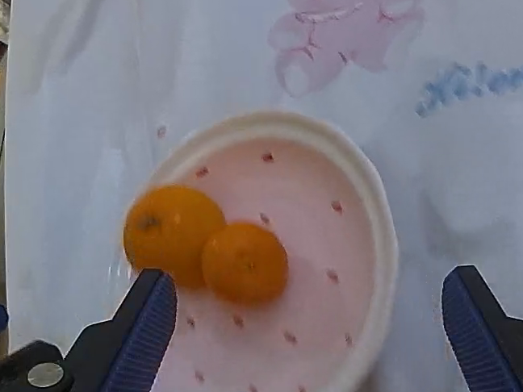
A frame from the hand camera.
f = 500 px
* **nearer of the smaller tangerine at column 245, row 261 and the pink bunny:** the smaller tangerine
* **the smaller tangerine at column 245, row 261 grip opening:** 4 cm
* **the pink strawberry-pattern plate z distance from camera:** 25 cm
